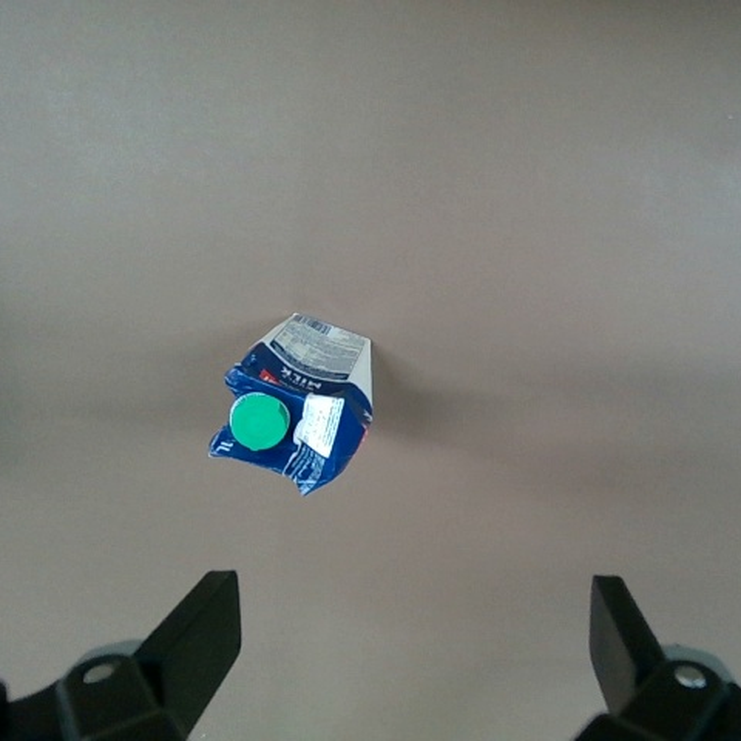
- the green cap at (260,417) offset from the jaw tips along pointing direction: 7.1 inches
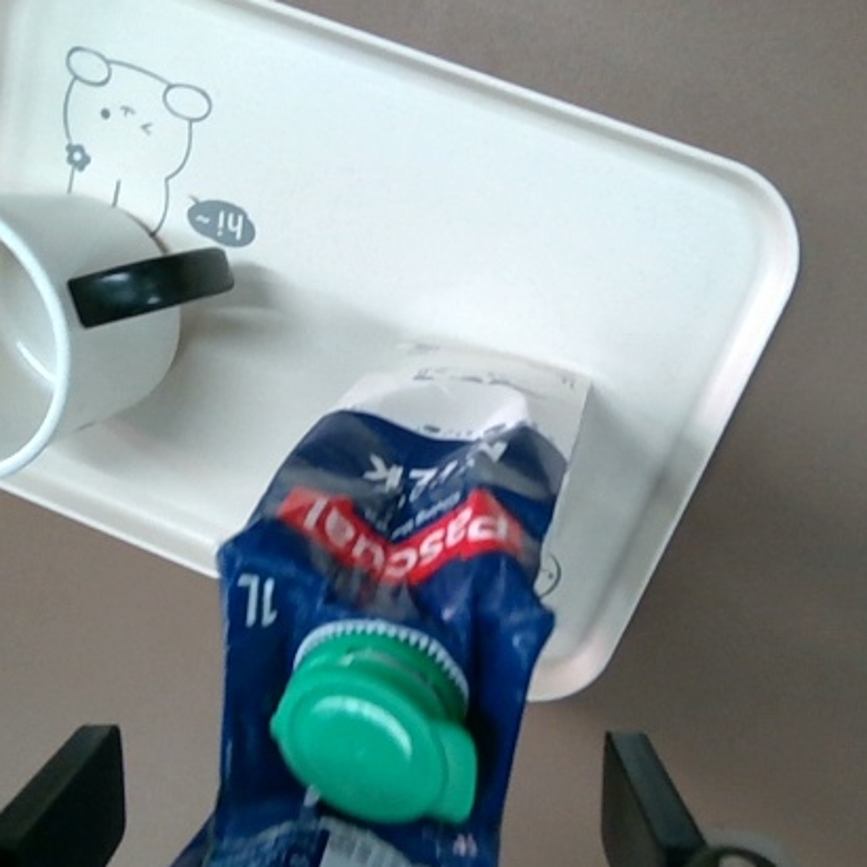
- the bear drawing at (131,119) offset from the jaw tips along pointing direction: 6.5 inches
